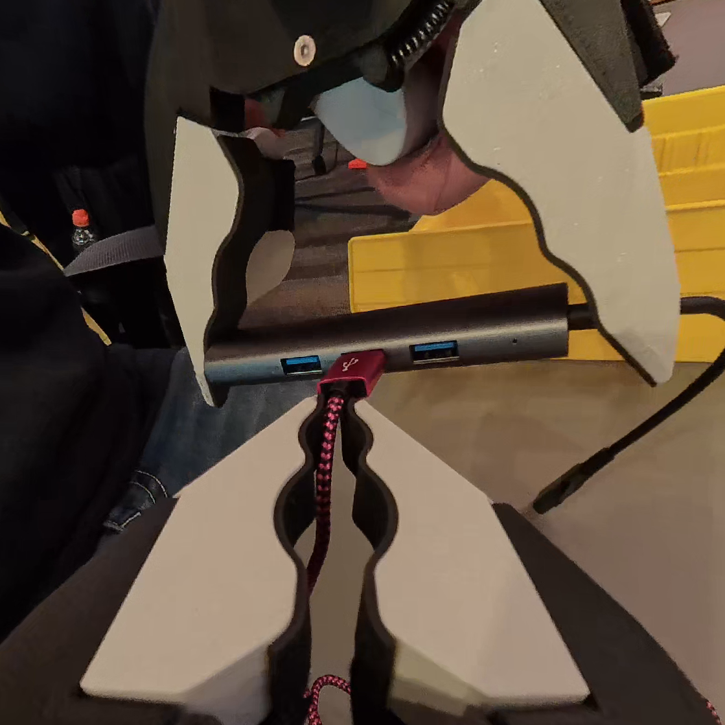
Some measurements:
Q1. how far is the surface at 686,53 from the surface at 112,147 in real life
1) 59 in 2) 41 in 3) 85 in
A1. 2)

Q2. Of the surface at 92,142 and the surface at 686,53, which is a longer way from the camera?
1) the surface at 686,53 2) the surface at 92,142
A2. 1)

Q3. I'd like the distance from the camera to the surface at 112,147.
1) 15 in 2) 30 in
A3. 1)

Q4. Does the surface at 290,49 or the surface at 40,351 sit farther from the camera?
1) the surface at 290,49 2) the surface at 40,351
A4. 2)

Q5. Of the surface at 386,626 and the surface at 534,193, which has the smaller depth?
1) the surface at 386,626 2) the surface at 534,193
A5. 1)

